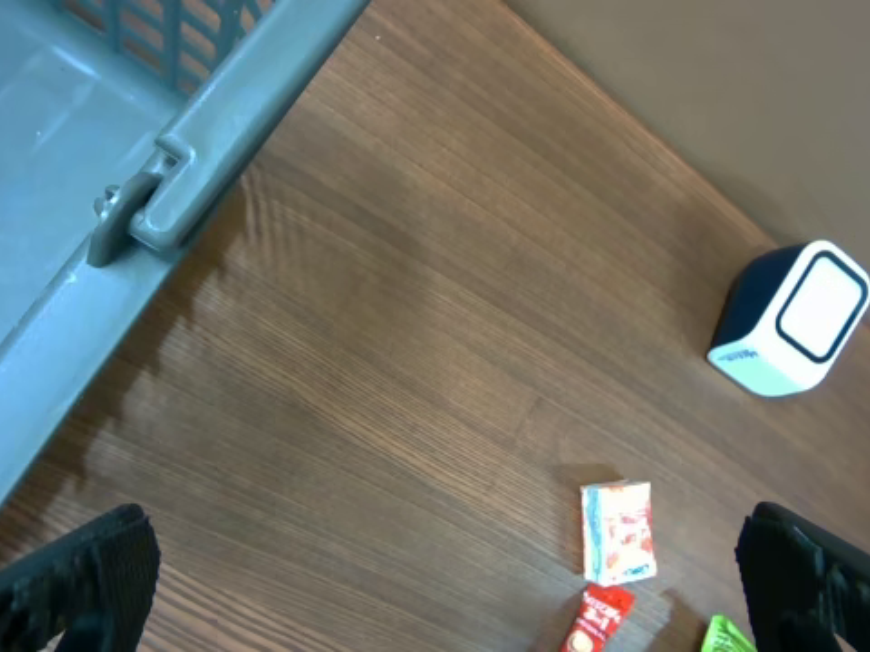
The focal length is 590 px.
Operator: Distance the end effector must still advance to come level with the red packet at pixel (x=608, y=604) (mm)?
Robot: 239
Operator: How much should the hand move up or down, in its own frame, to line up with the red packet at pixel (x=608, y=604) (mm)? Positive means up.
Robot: -315
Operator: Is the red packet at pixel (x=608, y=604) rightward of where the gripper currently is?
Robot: Yes.
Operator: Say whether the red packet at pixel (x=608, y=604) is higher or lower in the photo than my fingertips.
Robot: Lower.
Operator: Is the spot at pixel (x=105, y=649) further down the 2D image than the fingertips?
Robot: Yes.
